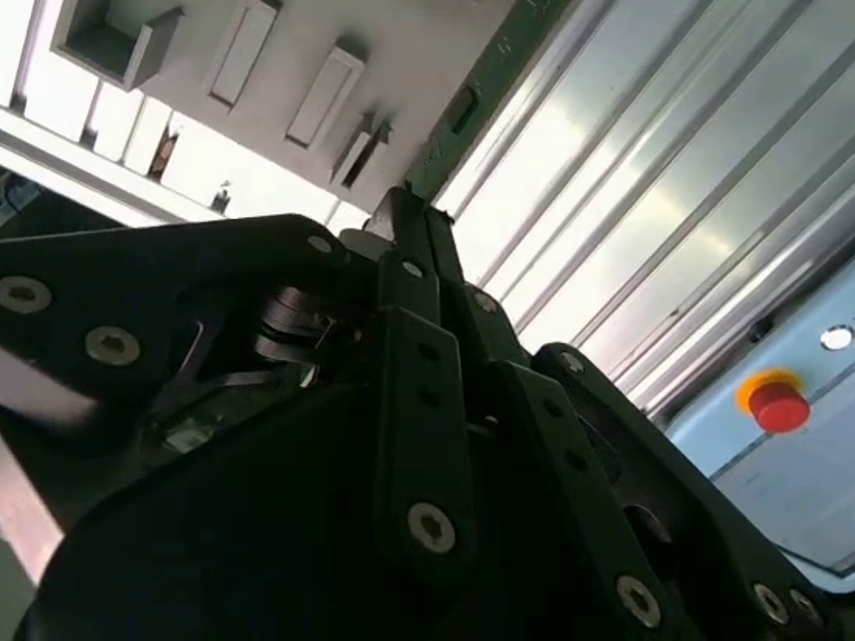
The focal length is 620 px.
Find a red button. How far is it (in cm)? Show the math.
Position in the image: (779, 407)
Edge pixels: (779, 382), (779, 432)
Size in the image = 432 - 382 = 50 px
Physical size ≈ 2.9 cm
Depth = focal length × physical size / size in the image = 620 × 2.9 / 50 = 36.0 cm
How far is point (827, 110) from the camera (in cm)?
31.3
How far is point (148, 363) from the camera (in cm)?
7.5
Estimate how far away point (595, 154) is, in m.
0.332
